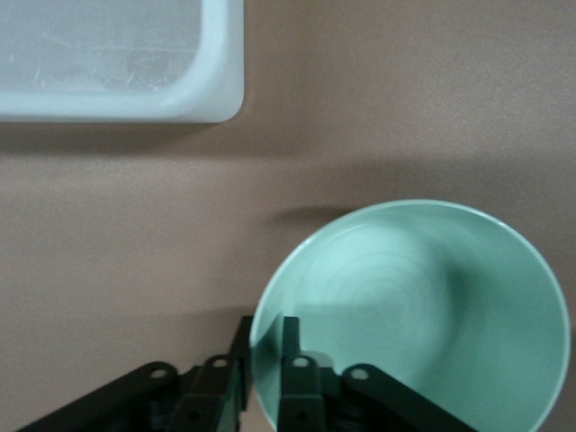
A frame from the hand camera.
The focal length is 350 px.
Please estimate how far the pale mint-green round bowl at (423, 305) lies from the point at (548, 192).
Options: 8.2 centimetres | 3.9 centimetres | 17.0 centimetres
8.2 centimetres
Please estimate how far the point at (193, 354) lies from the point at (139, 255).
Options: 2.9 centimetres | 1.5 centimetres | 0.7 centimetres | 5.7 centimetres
5.7 centimetres
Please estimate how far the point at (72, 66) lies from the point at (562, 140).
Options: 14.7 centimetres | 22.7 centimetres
22.7 centimetres
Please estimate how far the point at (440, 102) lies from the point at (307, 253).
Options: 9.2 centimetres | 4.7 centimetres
9.2 centimetres
